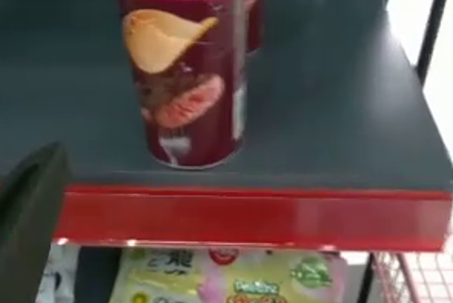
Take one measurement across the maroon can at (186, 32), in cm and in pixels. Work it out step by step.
True size ≈ 6.4 cm
Opposite edges: (124, 35), (245, 30)
Size in the image = sqrt((245 - 124)^2 + (35 - 30)^2) = 121 px
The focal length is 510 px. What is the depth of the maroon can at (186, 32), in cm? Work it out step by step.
Distance from the camera = focal length * true size / size in the image = 510 * 6.4 / 121 = 27.0 cm
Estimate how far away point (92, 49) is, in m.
0.450
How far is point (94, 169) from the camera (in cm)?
32.2
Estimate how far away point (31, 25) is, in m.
0.492
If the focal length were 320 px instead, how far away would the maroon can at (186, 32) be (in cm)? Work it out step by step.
Distance from the camera = focal length * true size / size in the image = 320 * 6.4 / 121 = 16.9 cm
